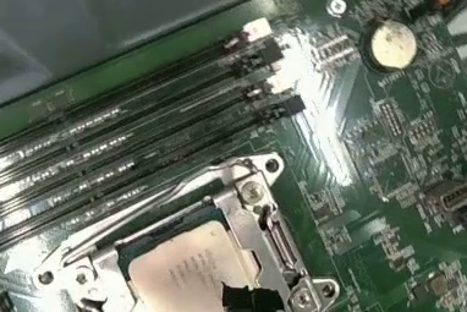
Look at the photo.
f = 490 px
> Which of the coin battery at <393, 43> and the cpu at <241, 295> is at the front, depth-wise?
The cpu
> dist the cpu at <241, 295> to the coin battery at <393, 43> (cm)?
12 cm
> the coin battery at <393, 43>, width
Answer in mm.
23 mm
